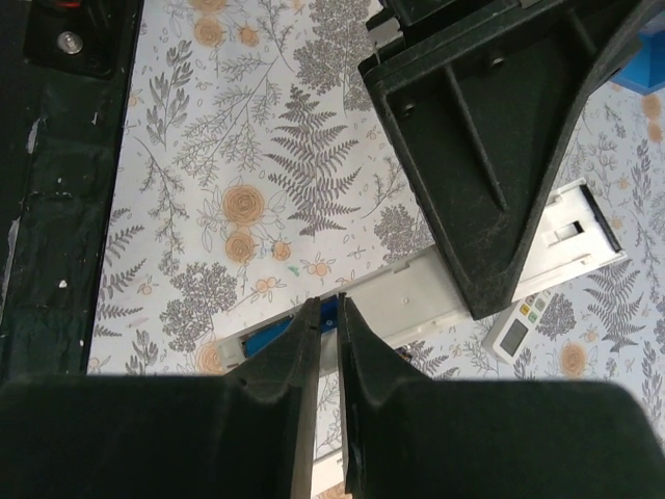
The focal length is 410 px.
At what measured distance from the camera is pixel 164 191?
1.222 ft

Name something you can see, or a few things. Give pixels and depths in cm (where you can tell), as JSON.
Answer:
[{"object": "remote", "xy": [416, 296], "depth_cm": 14.4}, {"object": "blue battery", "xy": [268, 336]}]

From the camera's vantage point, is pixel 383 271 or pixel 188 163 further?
pixel 188 163

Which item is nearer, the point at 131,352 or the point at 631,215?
the point at 131,352

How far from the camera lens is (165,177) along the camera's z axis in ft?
1.227

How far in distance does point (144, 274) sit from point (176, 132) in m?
0.135

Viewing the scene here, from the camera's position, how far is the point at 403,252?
17.19 inches

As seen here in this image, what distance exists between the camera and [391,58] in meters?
0.123

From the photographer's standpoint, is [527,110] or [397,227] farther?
[397,227]

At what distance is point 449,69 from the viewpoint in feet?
0.396

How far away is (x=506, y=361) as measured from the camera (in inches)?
17.32

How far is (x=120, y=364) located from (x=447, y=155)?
333 millimetres

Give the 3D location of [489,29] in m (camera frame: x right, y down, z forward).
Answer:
(0.045, -0.064, 0.116)

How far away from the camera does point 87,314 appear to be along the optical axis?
34.7 centimetres

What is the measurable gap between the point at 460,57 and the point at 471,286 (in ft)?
0.229

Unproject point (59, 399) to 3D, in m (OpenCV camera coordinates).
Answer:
(-0.022, 0.012, 0.033)

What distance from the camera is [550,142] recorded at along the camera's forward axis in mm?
125

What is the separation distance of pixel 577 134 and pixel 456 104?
504 millimetres
